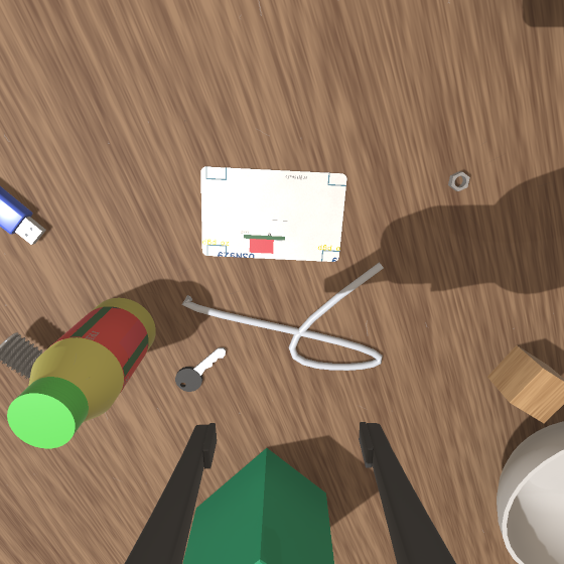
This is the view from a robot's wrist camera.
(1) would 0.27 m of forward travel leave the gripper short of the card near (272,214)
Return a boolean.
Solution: false
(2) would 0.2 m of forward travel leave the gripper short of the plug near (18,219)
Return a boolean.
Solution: false
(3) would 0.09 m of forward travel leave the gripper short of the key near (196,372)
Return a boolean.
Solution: true
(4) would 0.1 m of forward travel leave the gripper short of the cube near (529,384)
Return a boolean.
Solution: false
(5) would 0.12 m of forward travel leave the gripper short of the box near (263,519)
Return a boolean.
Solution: false
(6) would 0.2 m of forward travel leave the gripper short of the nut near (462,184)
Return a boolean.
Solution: false
